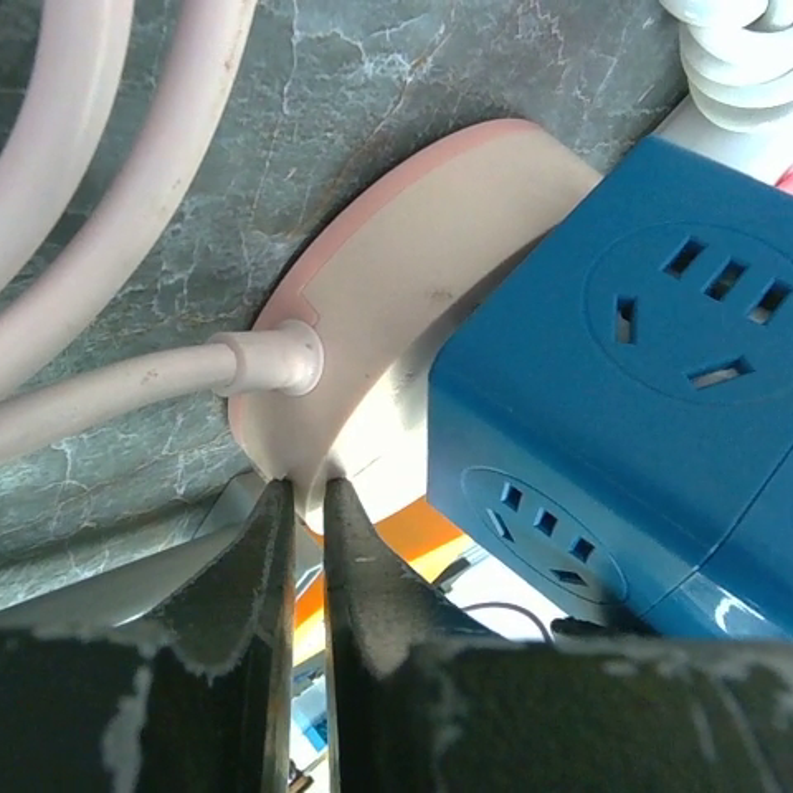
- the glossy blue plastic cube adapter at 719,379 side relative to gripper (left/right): Right
